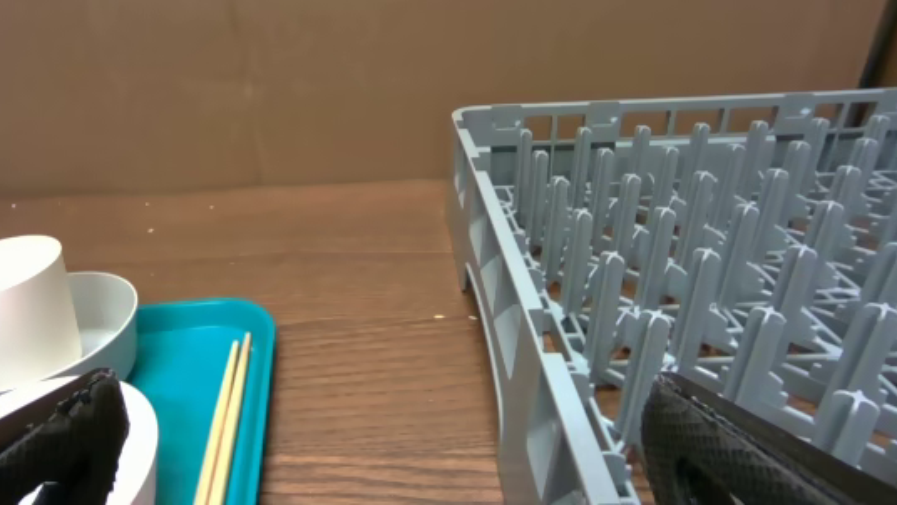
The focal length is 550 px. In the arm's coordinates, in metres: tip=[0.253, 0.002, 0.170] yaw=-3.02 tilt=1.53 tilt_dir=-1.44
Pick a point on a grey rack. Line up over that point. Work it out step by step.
Grey rack: at (655, 239)
Spot straight below the gripper: below the picture
Gap right in the picture ~ 0.167 m
Gap up in the picture ~ 0.232 m
Picture right, in the arm's axes = (cos(yaw), sin(yaw)) = (cos(-3.02), sin(-3.02)) = (-0.993, -0.121)
Picture up, in the arm's axes = (-sin(yaw), cos(yaw)) = (0.121, -0.993)
Move = gap right * picture right + gap up * picture up = 0.167 * (-0.993, -0.121) + 0.232 * (0.121, -0.993) = (-0.138, -0.251) m
Goal = tip + move = (0.253, 0.002) + (-0.138, -0.251) = (0.115, -0.249) m
Length of the move = sqrt((-0.138)**2 + (-0.251)**2) = 0.286 m
Already lined up (within 0.02 m)? 0.286 >= 0.02, so no
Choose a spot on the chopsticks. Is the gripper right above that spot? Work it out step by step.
Chopsticks: at (228, 412)
Spot straight below the gripper: below the picture
Gap right in the picture ~ -0.101 m
Gap up in the picture ~ 0.157 m
Picture right, in the arm's axes = (cos(yaw), sin(yaw)) = (cos(-3.02), sin(-3.02)) = (-0.993, -0.121)
Picture up, in the arm's axes = (-sin(yaw), cos(yaw)) = (0.121, -0.993)
Move = gap right * picture right + gap up * picture up = -0.101 * (-0.993, -0.121) + 0.157 * (0.121, -0.993) = (0.119, -0.144) m
Goal = tip + move = (0.253, 0.002) + (0.119, -0.144) = (0.372, -0.142) m
Length of the move = sqrt(0.119**2 + (-0.144)**2) = 0.187 m
Lined up (within 0.02 m)? 0.187 >= 0.02, so no
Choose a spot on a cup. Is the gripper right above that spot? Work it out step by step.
Cup: at (7, 310)
Spot straight below the gripper: below the picture
Gap right in the picture ~ -0.215 m
Gap up in the picture ~ 0.168 m
Picture right, in the arm's axes = (cos(yaw), sin(yaw)) = (cos(-3.02), sin(-3.02)) = (-0.993, -0.121)
Picture up, in the arm's axes = (-sin(yaw), cos(yaw)) = (0.121, -0.993)
Move = gap right * picture right + gap up * picture up = -0.215 * (-0.993, -0.121) + 0.168 * (0.121, -0.993) = (0.234, -0.141) m
Goal = tip + move = (0.253, 0.002) + (0.234, -0.141) = (0.487, -0.139) m
Length of the move = sqrt(0.234**2 + (-0.141)**2) = 0.273 m
Lined up (within 0.02 m)? 0.273 >= 0.02, so no
